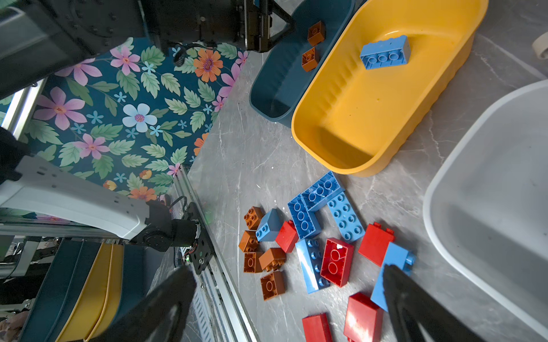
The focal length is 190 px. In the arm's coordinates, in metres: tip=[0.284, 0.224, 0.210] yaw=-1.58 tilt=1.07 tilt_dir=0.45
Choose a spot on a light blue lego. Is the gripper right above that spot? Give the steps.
Light blue lego: pixel (389, 52)
Spot straight below the gripper: (384, 270)
Gap right in the picture: about 0.070 m
Gap up in the picture: about 0.268 m
Picture right, in the arm's axes = (cos(yaw), sin(yaw)) = (cos(-1.58), sin(-1.58)) = (-0.009, -1.000)
Picture up, in the arm's axes = (-sin(yaw), cos(yaw)) = (1.000, -0.009)
Move = gap right * picture right + gap up * picture up = 0.070 * (-0.009, -1.000) + 0.268 * (1.000, -0.009) = (0.267, -0.072) m
Goal = tip + move = (0.284, 0.224) + (0.267, -0.072) = (0.551, 0.152) m
Length of the move = sqrt(0.267^2 + (-0.072)^2) = 0.277 m
Lined up (within 0.02 m)? 0.277 >= 0.02, so no
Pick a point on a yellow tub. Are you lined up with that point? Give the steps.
Yellow tub: pixel (360, 109)
Spot straight below the gripper: (384, 270)
Gap right in the picture: about 0.011 m, after correcting for the viewing angle (in raw pixels, the point is left of the landing spot)
Gap up in the picture: about 0.218 m
Picture right, in the arm's axes = (cos(yaw), sin(yaw)) = (cos(-1.58), sin(-1.58)) = (-0.009, -1.000)
Picture up, in the arm's axes = (-sin(yaw), cos(yaw)) = (1.000, -0.009)
Move = gap right * picture right + gap up * picture up = 0.011 * (-0.009, -1.000) + 0.218 * (1.000, -0.009) = (0.218, -0.013) m
Goal = tip + move = (0.284, 0.224) + (0.218, -0.013) = (0.502, 0.211) m
Length of the move = sqrt(0.218^2 + (-0.013)^2) = 0.218 m
Lined up (within 0.02 m)? 0.218 >= 0.02, so no
